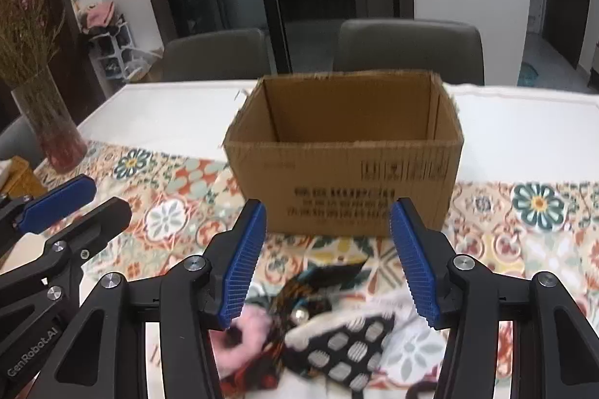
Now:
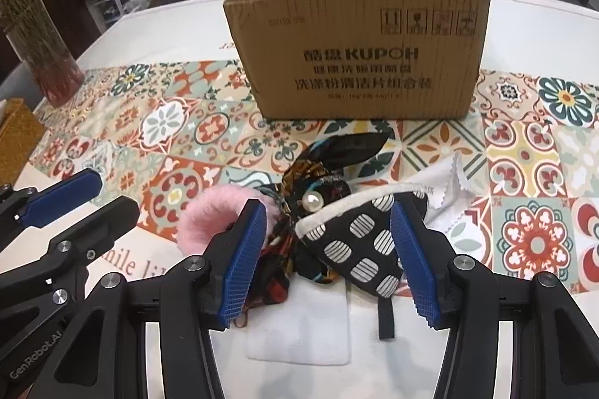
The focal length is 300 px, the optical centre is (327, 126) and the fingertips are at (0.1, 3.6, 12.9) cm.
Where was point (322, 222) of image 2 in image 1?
[306, 338]
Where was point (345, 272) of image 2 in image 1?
[325, 371]
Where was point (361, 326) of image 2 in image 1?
out of view
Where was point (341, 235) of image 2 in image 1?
[321, 346]
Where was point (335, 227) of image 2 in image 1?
[316, 341]
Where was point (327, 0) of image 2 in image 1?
[315, 153]
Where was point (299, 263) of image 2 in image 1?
[287, 362]
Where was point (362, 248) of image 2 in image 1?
[338, 356]
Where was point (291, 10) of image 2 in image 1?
[283, 158]
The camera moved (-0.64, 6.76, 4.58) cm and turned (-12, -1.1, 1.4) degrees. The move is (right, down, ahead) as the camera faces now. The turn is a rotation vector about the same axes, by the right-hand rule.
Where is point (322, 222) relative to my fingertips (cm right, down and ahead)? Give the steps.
In image 1: (306, 338)
Lens distortion: too large to triangulate
Estimated depth ~ 19.2 cm
Right of the camera ~ -0.4 cm
Down from the camera ~ 6.4 cm
From the fingertips = (right, down, depth) - fingertips = (-0.4, 6.4, 19.2) - (0.1, 3.6, 12.9) = (-0.5, 2.8, 6.3) cm
Between the fingers? no
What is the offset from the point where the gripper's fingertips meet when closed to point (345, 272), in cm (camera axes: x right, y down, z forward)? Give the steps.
In image 1: (325, 371)
Lens distortion: too large to triangulate
Estimated depth ~ 19.2 cm
Right of the camera ~ 1.3 cm
Down from the camera ~ 10.2 cm
From the fingertips = (right, down, depth) - fingertips = (1.3, 10.2, 19.2) - (0.1, 3.6, 12.9) = (1.2, 6.6, 6.3) cm
Between the fingers? no
